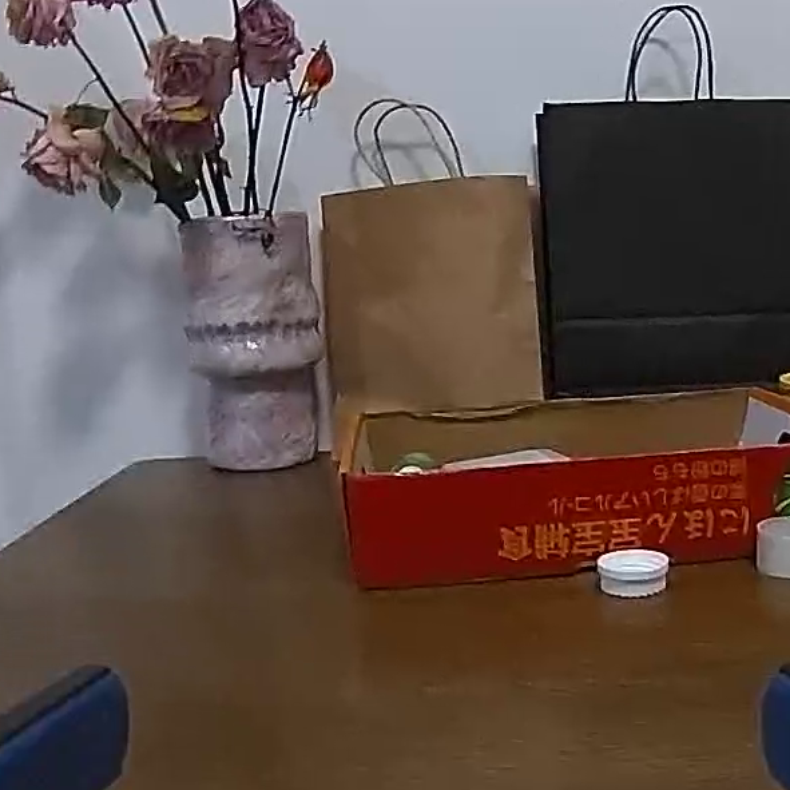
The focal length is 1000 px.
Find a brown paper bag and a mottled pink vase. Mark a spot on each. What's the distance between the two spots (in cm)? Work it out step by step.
Brown paper bag: at (427, 268), depth ≈ 93.5 cm
Mottled pink vase: at (255, 346), depth ≈ 89.4 cm
Offset in the image plane ≈ 17.2 cm
Depth offset = 93.5 − 89.4 = 4.1 cm
Distance = √(offset in the image plane² + depth offset²) = √(17.2² + 4.1²) = 17.7 cm
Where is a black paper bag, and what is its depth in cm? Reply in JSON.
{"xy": [679, 213], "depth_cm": 86.7}
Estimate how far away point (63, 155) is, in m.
0.776
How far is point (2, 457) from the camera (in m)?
1.057
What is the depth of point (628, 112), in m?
0.860
